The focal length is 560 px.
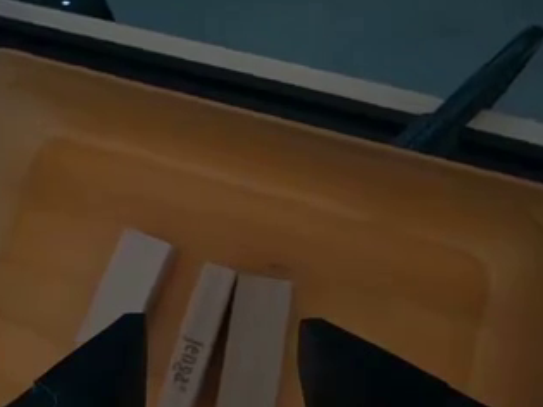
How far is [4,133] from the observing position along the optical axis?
0.864 feet

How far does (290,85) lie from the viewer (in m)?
0.289

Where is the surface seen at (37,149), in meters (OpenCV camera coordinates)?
(-0.125, -0.030, 0.287)

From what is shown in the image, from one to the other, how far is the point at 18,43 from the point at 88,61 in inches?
1.71

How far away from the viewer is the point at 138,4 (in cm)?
128.4

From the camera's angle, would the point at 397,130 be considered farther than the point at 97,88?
Yes

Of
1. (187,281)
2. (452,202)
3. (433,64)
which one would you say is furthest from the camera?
(433,64)

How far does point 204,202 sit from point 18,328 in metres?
0.113

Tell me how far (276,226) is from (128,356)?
197 mm

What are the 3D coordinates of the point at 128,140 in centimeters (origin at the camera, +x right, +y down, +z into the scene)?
(-7.4, -3.3, 28.5)

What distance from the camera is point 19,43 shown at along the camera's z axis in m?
0.295

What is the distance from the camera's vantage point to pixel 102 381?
0.072m

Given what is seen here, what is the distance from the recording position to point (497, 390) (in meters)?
0.254

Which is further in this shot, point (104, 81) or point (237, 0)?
point (237, 0)

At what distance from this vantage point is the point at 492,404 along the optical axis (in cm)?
25.2

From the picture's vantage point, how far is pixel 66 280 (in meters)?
0.269

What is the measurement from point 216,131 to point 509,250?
14.0cm

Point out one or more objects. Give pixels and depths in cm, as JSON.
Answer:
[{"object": "orange tray", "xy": [395, 273], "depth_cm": 27.1}]
